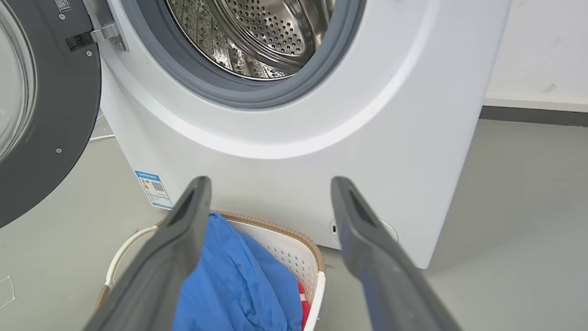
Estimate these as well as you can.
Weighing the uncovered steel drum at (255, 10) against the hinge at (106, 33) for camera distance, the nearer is the hinge.
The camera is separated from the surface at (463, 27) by 12.0 inches.
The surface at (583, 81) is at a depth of 32.0 inches.
